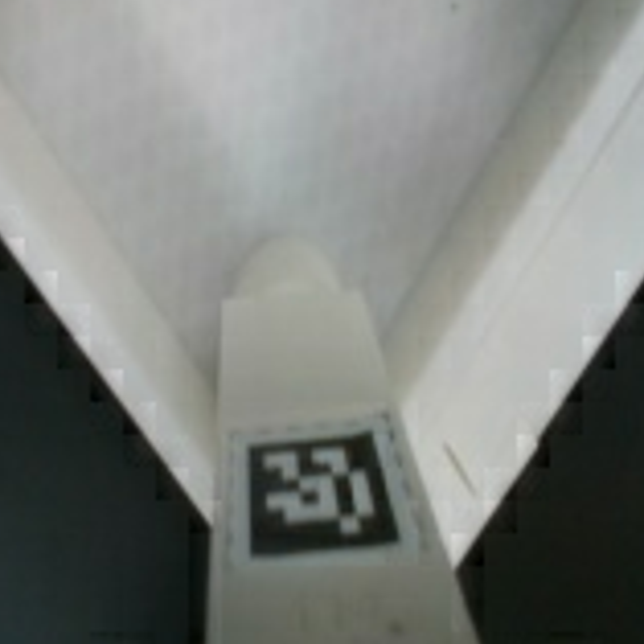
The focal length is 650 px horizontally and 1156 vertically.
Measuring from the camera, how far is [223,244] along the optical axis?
16.4 cm

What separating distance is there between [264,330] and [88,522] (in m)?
0.088

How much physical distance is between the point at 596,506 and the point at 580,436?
0.047ft

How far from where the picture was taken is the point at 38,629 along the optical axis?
180mm

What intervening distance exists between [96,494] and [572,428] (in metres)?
0.133

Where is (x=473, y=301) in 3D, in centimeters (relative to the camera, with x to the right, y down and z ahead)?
(3.4, -0.3, 14.6)

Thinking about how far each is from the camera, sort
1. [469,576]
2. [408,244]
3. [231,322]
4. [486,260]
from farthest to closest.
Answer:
1. [469,576]
2. [408,244]
3. [486,260]
4. [231,322]

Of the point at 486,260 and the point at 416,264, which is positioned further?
the point at 416,264

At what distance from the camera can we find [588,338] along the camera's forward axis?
5.95 inches

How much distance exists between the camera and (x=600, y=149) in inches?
5.68

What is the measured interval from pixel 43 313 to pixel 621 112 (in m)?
0.140

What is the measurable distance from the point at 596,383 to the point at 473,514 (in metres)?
0.051

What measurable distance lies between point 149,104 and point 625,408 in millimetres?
137

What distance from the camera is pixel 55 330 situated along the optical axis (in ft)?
0.544

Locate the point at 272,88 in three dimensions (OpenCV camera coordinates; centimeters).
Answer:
(-1.2, -3.2, 15.8)

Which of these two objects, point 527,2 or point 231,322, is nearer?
point 231,322

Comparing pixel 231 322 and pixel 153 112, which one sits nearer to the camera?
pixel 231 322

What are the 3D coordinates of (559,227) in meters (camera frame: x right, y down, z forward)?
(0.052, -0.012, 0.146)

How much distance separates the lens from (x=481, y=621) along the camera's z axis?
7.66 inches

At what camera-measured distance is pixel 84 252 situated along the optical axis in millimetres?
144

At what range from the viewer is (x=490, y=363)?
15.0 cm

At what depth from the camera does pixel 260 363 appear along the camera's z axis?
4.25 inches

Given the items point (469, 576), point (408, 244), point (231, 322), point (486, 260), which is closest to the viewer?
point (231, 322)
